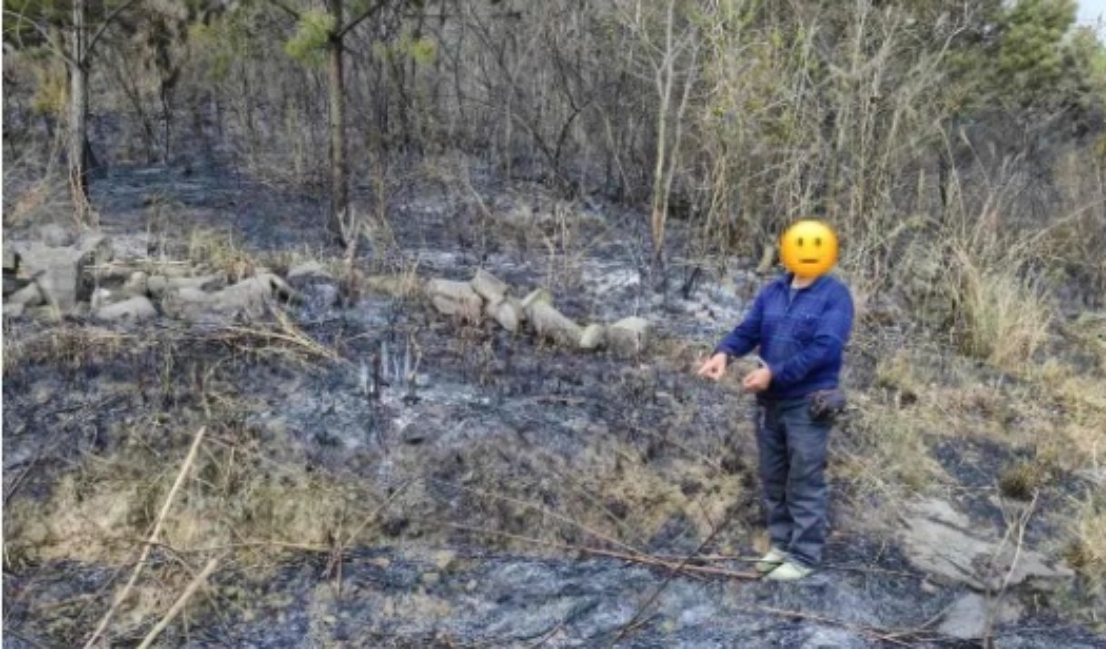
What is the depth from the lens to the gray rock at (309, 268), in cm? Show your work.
Opposite edges: (286, 274), (333, 274)
True span across the view ≈ 22.9 cm
Span in the image = 333 - 286 = 47 px
Focal length ≈ 1000 px
Depth = focal length * true span / span in the image = 1000 * 22.9 / 47 = 487.2 cm
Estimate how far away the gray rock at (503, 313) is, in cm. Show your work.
Opposite edges: (485, 312), (522, 312)
True span across the view ≈ 16.9 cm
Span in the image = 522 - 485 = 37 px
Depth = focal length * true span / span in the image = 1000 * 16.9 / 37 = 456.8 cm
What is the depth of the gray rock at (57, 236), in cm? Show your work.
Opposite edges: (38, 235), (72, 235)
True span across the view ≈ 17.4 cm
Span in the image = 72 - 38 = 34 px
Depth = focal length * true span / span in the image = 1000 * 17.4 / 34 = 511.8 cm
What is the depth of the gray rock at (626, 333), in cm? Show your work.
Opposite edges: (605, 332), (650, 332)
True span across the view ≈ 20.3 cm
Span in the image = 650 - 605 = 45 px
Depth = focal length * true span / span in the image = 1000 * 20.3 / 45 = 451.1 cm
